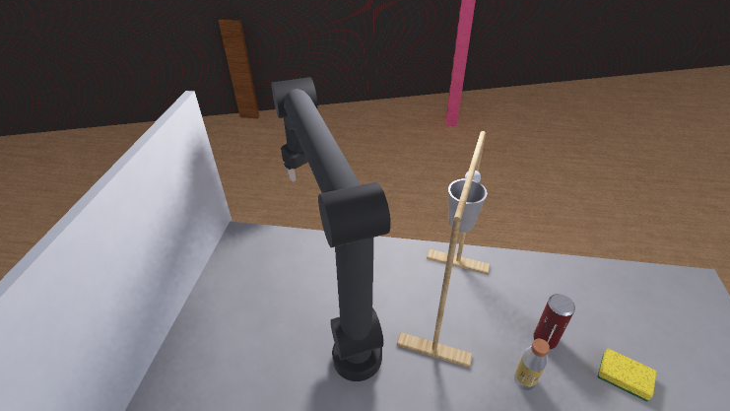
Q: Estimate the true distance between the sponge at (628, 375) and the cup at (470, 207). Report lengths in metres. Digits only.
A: 0.499
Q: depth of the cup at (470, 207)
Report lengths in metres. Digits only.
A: 0.752
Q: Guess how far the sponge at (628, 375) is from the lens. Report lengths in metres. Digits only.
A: 0.864
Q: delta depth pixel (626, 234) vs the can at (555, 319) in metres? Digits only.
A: 1.581
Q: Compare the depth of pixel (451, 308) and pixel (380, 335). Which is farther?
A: pixel (451, 308)
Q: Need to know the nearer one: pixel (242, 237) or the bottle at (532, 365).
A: bottle at (532, 365)
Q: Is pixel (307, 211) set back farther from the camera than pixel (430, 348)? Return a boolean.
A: true
